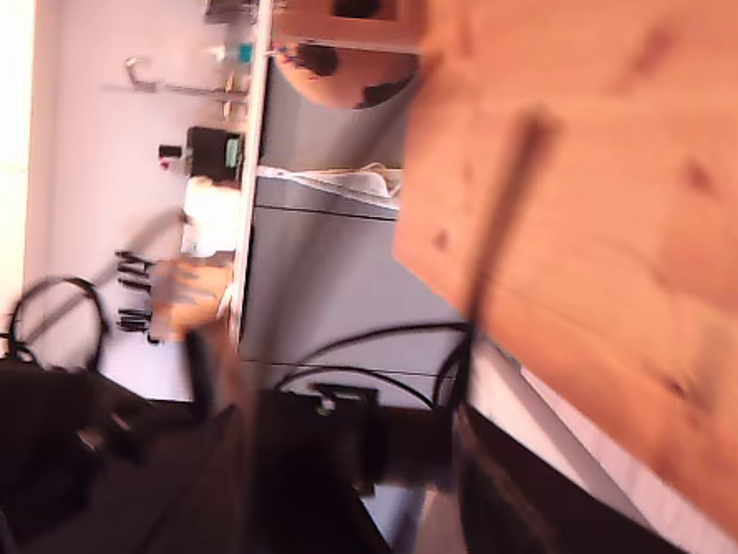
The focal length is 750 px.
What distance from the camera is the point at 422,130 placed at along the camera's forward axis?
0.850 m

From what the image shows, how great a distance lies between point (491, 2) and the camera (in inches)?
25.89

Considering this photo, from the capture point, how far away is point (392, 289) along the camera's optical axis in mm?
2137

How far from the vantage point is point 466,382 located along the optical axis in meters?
0.600

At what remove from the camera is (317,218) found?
6.776ft

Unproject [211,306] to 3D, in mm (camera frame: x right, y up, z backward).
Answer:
(-514, -95, -2425)

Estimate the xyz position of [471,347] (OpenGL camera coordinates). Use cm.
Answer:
(8.1, -5.6, -60.0)

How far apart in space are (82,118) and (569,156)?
2.102 m

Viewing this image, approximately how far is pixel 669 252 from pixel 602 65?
14.1 cm

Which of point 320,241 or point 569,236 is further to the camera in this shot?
point 320,241

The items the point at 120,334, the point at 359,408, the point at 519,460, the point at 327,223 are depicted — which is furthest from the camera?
the point at 120,334

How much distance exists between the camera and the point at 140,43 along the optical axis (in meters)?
2.251

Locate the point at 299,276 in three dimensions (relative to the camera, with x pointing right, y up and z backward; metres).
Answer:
(-0.196, 0.002, -2.099)

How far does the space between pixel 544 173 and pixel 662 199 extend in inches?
5.61

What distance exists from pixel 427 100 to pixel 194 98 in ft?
5.387

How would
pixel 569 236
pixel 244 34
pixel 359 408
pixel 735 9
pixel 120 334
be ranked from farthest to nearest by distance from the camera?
pixel 120 334, pixel 244 34, pixel 359 408, pixel 569 236, pixel 735 9

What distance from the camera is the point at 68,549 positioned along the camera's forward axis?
0.272 ft

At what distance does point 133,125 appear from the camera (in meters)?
2.313

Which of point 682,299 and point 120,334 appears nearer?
point 682,299

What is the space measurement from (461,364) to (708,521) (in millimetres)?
291

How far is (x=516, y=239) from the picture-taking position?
0.558 meters

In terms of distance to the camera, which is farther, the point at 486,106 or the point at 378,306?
the point at 378,306

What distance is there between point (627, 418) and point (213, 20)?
2.090 metres
